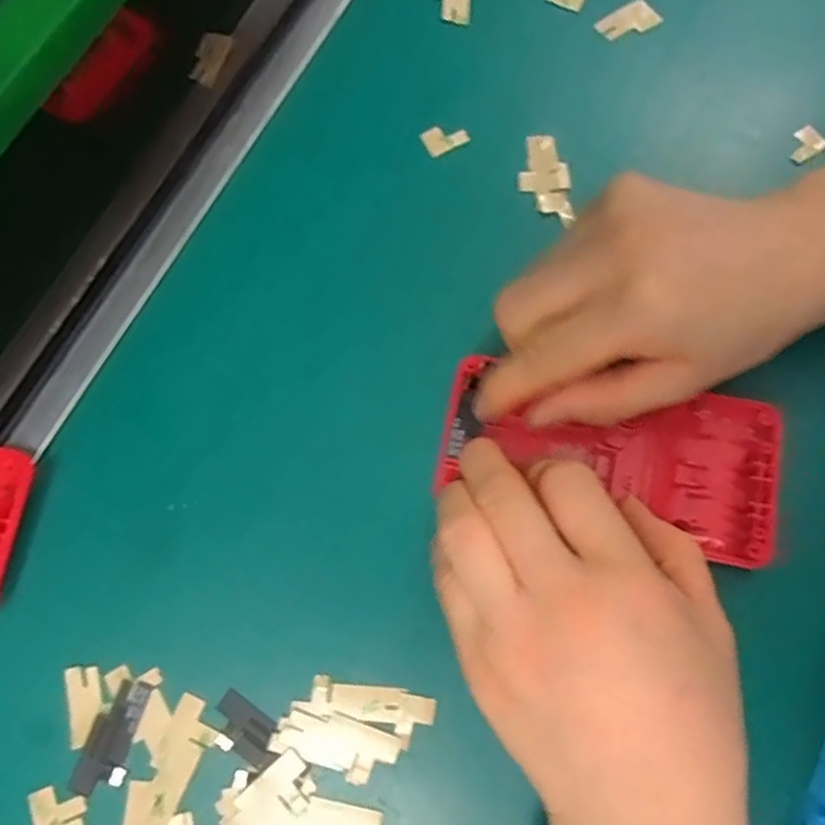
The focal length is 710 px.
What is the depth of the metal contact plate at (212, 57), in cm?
32.8
